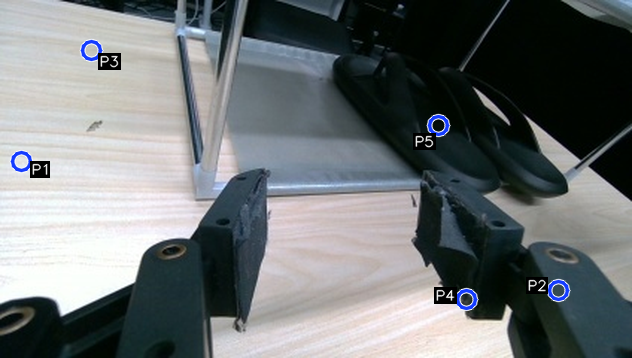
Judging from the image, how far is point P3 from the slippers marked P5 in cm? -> 36.4
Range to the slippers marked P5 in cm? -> 36.6
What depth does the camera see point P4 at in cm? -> 8.0
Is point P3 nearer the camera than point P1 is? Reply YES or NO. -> NO
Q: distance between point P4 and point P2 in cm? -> 2.7
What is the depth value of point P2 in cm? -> 5.6
